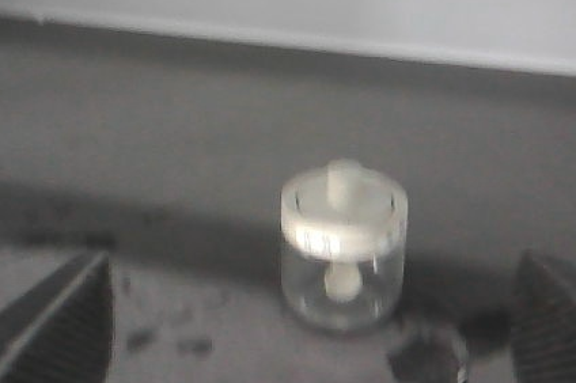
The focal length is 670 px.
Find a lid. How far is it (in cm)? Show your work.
Location: (344, 209)
Edge pixels: (281, 211), (406, 211)
Apparent span = 406 - 281 = 125 px
Physical span ~ 7.7 cm
Depth = focal length * physical span / apparent span = 670 * 7.7 / 125 = 41.3 cm
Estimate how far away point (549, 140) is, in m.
0.693
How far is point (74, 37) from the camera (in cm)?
101.1
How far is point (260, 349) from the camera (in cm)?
40.9
